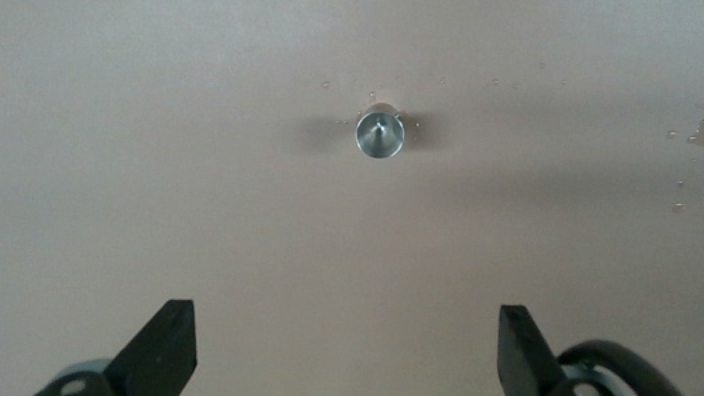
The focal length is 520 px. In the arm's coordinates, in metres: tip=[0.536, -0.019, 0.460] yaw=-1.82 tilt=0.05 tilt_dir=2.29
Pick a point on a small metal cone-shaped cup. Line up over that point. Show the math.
Small metal cone-shaped cup: pixel (380, 132)
Spot straight below the gripper: (381, 141)
Offset right in the image: about -0.001 m
Offset up in the image: about 0.010 m
Image right, in the arm's axes = (cos(yaw), sin(yaw)) = (cos(-1.82), sin(-1.82)) = (-0.247, -0.969)
Image up, in the arm's axes = (-sin(yaw), cos(yaw)) = (0.969, -0.247)
Move = offset right * image right + offset up * image up = -0.001 * (-0.247, -0.969) + 0.010 * (0.969, -0.247) = (0.010, -0.002) m
Goal = tip + move = (0.536, -0.019) + (0.010, -0.002) = (0.546, -0.021) m
Length of the move = sqrt(0.010^2 + (-0.002)^2) = 0.010 m
Lined up already (within 0.02 m)? 0.010 < 0.02, so yes
